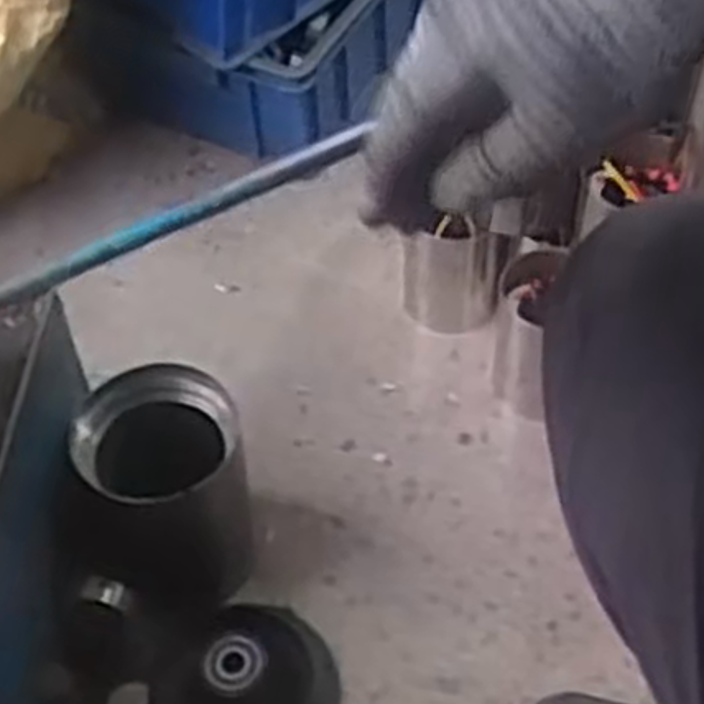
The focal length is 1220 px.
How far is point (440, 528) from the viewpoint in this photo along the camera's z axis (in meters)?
1.047

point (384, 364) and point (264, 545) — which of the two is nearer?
point (264, 545)

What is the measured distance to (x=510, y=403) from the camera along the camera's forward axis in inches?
43.94

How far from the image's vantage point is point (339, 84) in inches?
52.05

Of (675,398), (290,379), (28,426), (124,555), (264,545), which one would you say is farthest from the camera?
(290,379)

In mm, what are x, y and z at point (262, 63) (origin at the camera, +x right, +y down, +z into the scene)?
(-91, -293, 1235)

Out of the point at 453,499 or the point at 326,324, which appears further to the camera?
the point at 326,324

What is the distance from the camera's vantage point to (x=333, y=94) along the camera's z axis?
131.5 cm

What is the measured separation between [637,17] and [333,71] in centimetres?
93.2

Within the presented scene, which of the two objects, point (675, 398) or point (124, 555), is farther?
point (124, 555)

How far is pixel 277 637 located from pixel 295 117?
1.871 ft

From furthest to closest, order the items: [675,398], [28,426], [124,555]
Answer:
[124,555] > [28,426] > [675,398]

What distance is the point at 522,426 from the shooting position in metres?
1.099

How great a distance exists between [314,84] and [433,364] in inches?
12.91

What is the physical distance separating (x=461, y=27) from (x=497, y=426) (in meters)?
0.727

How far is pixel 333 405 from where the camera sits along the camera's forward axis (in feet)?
3.730

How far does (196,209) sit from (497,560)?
564 millimetres

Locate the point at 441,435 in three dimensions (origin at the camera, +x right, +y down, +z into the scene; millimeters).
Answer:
(81, 74, 1106)

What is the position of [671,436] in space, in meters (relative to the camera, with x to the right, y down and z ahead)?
(0.147, 0.039, 0.559)

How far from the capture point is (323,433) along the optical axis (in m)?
1.116

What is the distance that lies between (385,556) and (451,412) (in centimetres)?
16.0

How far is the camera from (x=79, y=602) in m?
0.873

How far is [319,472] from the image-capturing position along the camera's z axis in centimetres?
108.8
